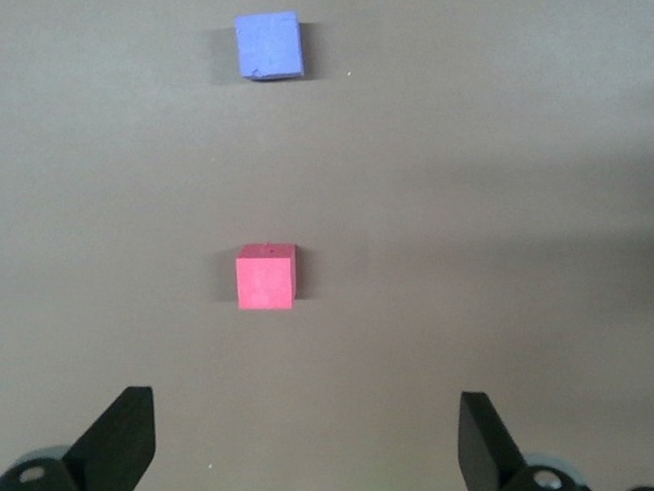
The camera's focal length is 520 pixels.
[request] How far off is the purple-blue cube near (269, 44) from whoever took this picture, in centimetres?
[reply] 51.1
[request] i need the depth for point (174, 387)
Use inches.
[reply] 26.4
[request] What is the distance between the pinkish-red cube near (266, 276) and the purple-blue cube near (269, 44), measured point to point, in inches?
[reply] 9.5
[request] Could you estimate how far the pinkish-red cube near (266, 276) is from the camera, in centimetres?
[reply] 57.1
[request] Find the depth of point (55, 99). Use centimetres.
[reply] 58.3
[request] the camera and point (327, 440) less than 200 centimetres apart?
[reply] Yes
